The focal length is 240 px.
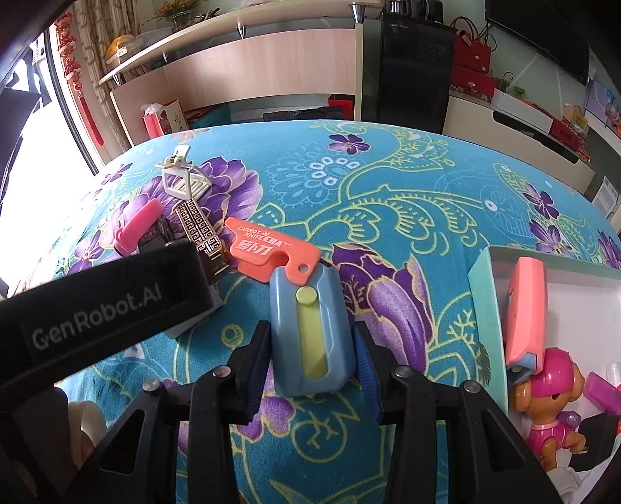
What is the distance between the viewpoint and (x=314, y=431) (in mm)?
94

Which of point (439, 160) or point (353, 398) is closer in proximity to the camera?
point (353, 398)

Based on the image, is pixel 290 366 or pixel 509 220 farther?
pixel 509 220

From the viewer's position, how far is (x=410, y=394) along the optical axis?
0.06 m

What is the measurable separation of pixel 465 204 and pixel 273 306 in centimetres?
18.4

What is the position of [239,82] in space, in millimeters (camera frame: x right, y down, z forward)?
(-409, -1074, 1032)

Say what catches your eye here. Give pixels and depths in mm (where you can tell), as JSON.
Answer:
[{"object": "orange carrot knife", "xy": [268, 248], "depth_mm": 132}, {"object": "pink block", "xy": [524, 310]}, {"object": "pink toy pup", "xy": [551, 388]}, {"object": "blue toy knife", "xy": [311, 330], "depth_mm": 109}]

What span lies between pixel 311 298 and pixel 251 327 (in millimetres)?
41

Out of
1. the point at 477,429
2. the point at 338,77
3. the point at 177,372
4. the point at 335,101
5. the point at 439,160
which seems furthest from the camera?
the point at 335,101

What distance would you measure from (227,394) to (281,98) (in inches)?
65.03

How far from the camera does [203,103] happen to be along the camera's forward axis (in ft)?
3.79

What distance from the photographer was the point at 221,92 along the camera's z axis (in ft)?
3.57

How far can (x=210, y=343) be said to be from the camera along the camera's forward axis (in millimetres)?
124

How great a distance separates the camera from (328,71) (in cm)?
93.1

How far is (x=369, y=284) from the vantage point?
5.54 inches

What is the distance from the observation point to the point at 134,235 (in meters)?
0.14

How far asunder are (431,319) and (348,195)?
0.375 ft

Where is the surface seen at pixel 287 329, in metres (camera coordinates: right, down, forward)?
(-0.011, 0.030, 0.109)
